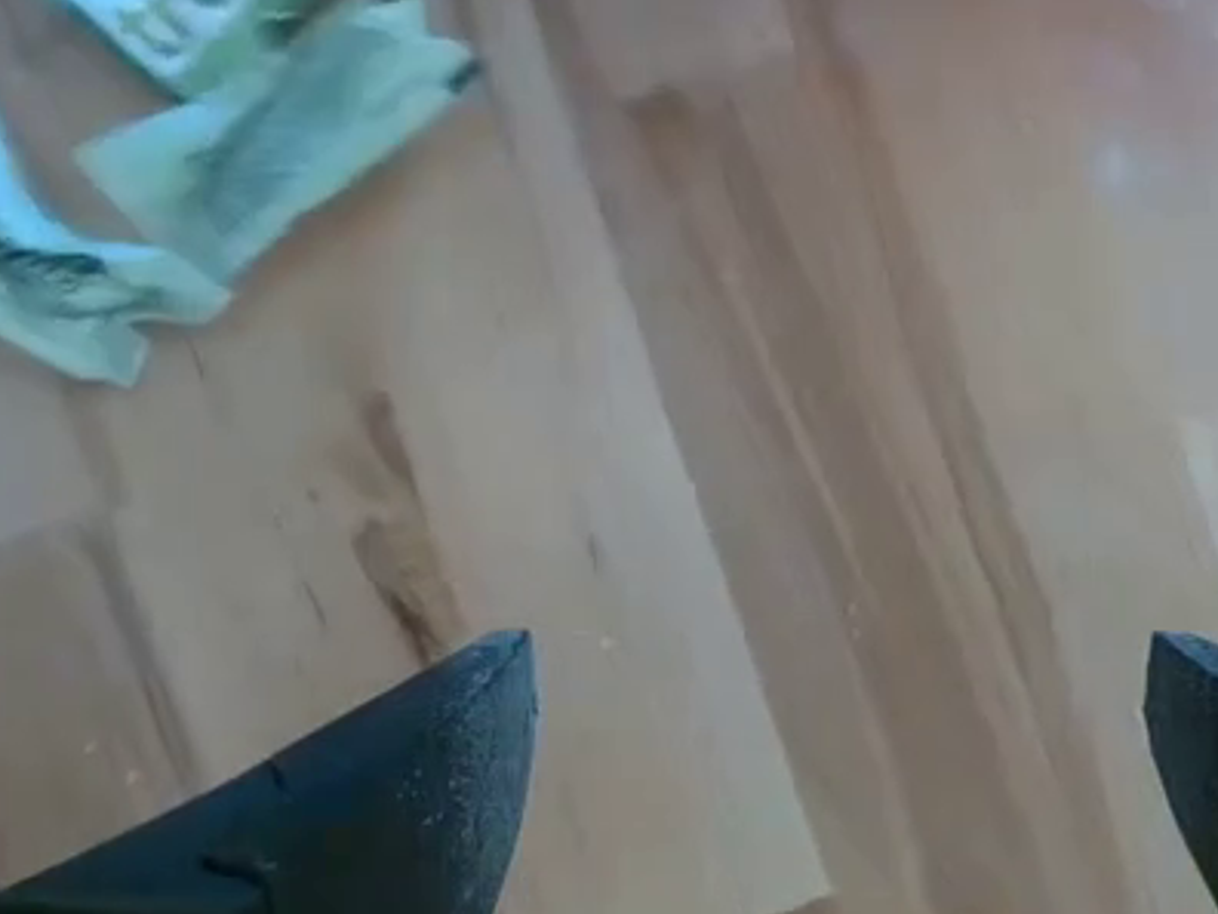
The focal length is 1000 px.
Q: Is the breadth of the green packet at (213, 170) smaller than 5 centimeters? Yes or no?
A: yes
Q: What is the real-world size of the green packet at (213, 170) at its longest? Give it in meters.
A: 0.061 meters
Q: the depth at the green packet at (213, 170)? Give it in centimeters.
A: 16.6 centimeters
